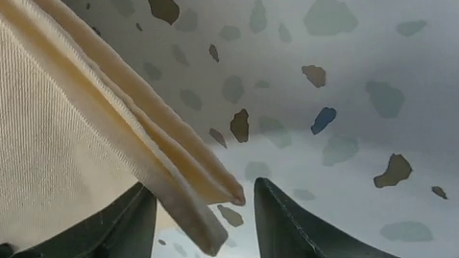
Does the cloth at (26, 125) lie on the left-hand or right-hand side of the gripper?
left
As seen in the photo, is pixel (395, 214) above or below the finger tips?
below
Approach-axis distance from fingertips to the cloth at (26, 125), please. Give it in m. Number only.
0.023
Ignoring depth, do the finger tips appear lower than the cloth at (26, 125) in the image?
yes
